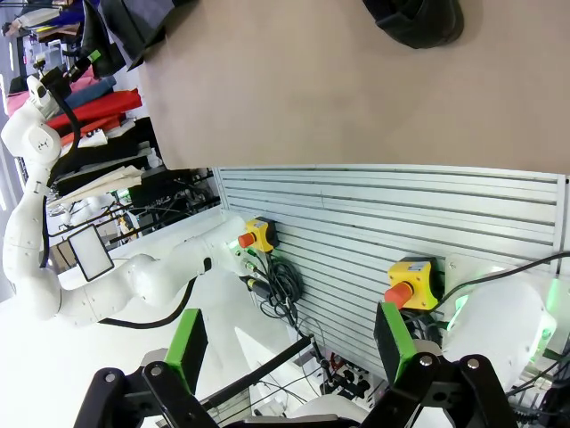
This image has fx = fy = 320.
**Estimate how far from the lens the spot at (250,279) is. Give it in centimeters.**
113

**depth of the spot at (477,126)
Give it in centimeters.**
27

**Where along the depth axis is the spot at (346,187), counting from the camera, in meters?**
0.64

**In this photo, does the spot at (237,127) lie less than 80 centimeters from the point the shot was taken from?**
yes

